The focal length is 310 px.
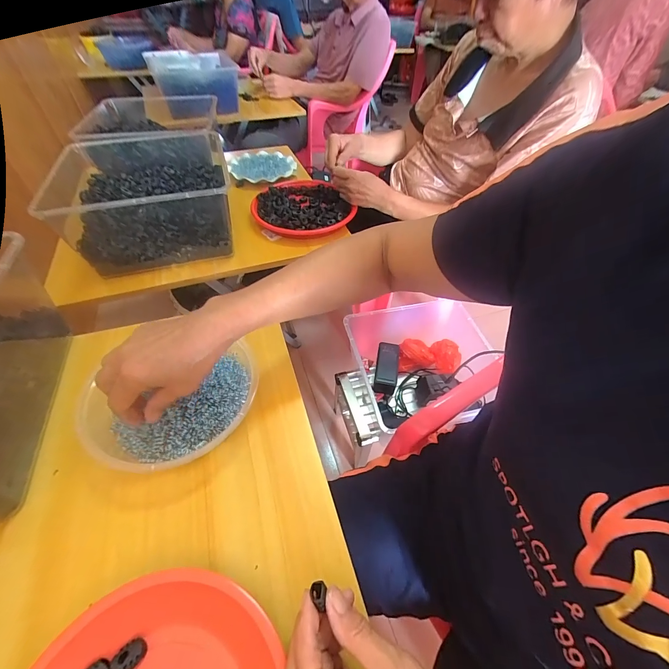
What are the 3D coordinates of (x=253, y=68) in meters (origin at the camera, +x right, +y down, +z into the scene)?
(-0.369, -1.212, 1.432)

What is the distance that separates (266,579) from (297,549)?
0.112ft

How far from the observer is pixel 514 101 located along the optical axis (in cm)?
59.2

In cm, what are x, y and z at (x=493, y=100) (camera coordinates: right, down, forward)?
(33.1, -48.6, 65.3)

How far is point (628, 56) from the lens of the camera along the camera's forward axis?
1169mm

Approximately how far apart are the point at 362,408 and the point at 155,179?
0.69 m

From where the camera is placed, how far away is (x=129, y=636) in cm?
24.8

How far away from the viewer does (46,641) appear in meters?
0.25

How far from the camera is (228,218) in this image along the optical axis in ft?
1.93

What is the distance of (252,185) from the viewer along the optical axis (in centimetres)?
83.4

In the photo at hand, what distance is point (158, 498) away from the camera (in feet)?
1.04

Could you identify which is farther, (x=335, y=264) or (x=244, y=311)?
(x=335, y=264)

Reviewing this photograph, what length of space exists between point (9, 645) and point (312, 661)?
0.25 m

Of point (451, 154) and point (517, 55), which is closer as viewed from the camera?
point (517, 55)

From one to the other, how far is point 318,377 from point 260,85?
137.2cm

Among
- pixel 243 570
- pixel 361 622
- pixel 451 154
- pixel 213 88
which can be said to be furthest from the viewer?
pixel 213 88

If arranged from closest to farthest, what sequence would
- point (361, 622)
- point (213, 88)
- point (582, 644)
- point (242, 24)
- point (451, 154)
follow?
point (582, 644) → point (361, 622) → point (451, 154) → point (213, 88) → point (242, 24)

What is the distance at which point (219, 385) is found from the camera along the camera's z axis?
0.37 m

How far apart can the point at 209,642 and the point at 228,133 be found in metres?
1.64

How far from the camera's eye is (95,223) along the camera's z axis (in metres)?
0.59

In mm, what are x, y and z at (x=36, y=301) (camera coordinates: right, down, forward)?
(-402, -44, 423)

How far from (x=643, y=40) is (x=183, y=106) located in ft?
5.41

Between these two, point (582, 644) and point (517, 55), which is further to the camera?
point (517, 55)
